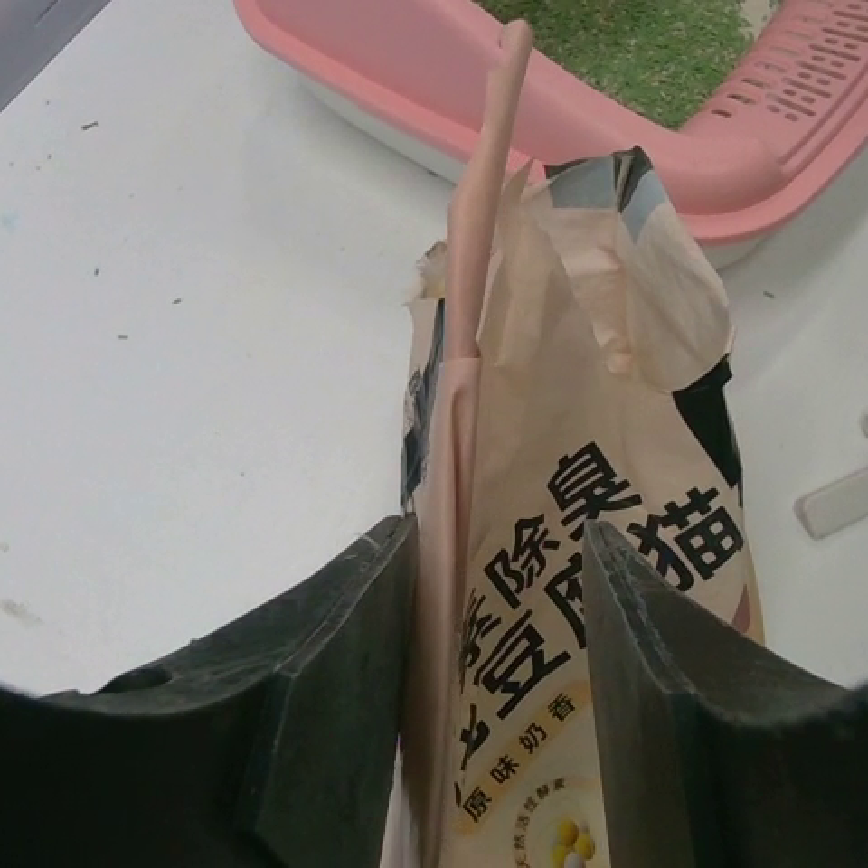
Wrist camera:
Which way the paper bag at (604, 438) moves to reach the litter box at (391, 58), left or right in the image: left.
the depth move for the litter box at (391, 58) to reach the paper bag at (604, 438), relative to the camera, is closer
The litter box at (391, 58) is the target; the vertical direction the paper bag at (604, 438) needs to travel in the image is up.
